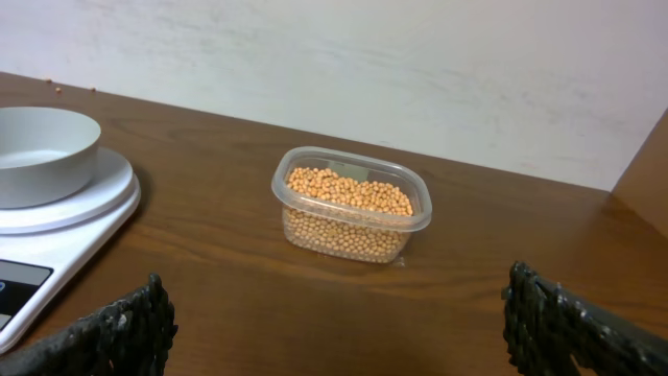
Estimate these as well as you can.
Test item: indicate whether the round bowl at column 49, row 136 is located left or right of the gripper.
1: left 2: right
Answer:
1
Test item: indicate whether the white scale at column 54, row 233 is located left or right of the gripper.
1: left 2: right
Answer:
1
Does the TCP fall short of the white scale at column 54, row 233 after 30 cm along its heading?
1: No 2: Yes
Answer:
1
